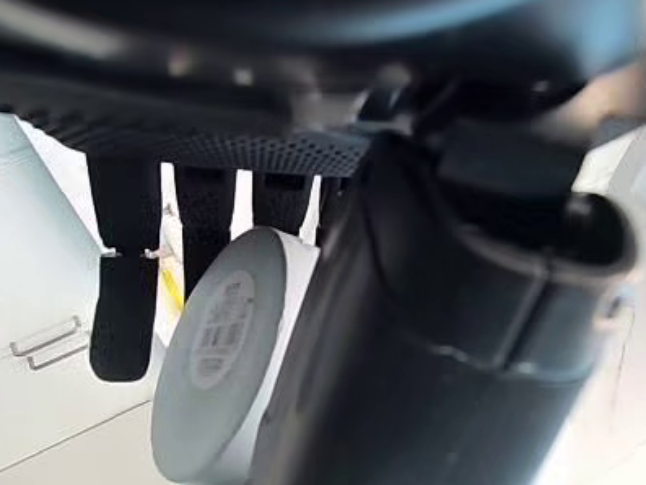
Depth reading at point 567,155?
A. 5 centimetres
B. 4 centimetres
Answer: A
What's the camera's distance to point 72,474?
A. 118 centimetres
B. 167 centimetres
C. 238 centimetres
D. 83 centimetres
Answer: A
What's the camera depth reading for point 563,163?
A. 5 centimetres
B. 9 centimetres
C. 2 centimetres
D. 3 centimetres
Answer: A
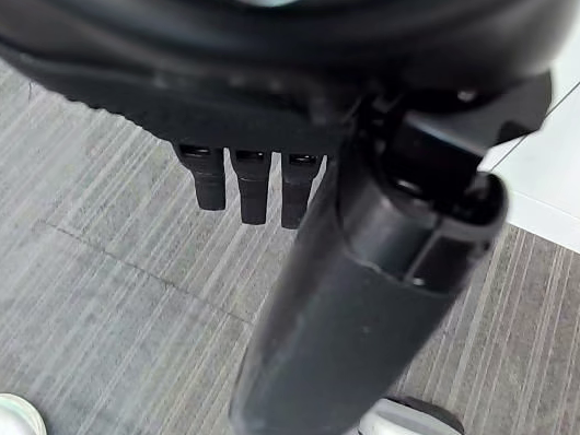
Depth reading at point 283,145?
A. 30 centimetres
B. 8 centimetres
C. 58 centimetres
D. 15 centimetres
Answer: B
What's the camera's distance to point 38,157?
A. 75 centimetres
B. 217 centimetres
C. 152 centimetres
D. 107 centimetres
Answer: A
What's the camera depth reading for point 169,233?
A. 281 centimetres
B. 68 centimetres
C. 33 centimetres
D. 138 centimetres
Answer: B
